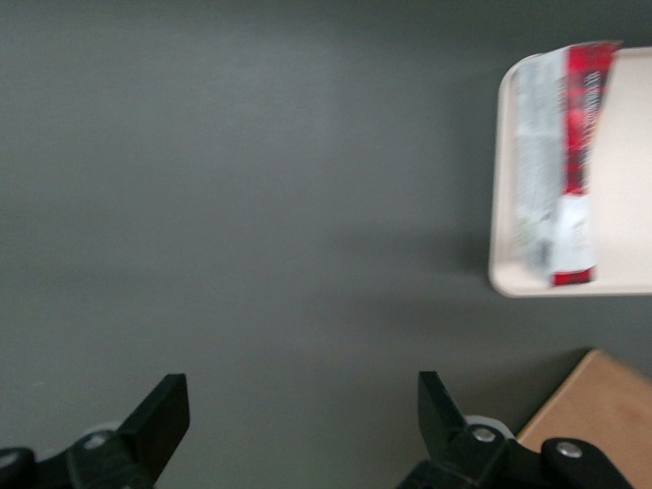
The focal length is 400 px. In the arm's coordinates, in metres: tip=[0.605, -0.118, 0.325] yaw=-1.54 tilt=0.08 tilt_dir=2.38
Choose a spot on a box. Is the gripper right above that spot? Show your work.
Box: pixel (569, 164)
Going straight down, the gripper lands at: (332, 234)
Gap right in the picture ≈ 0.213 m
Gap up in the picture ≈ 0.081 m
Picture right, in the arm's axes = (cos(yaw), sin(yaw)) = (cos(-1.54), sin(-1.54)) = (0.031, -1.000)
Picture up, in the arm's axes = (-sin(yaw), cos(yaw)) = (1.000, 0.031)
Move = gap right × picture right + gap up × picture up = 0.213 × (0.031, -1.000) + 0.081 × (1.000, 0.031) = (0.088, -0.210) m
Goal = tip + move = (0.605, -0.118) + (0.088, -0.210) = (0.693, -0.328) m
Length of the move = √(0.088² + (-0.210)²) = 0.228 m
Lined up (within 0.02 m)? 0.228 ≥ 0.02, so no
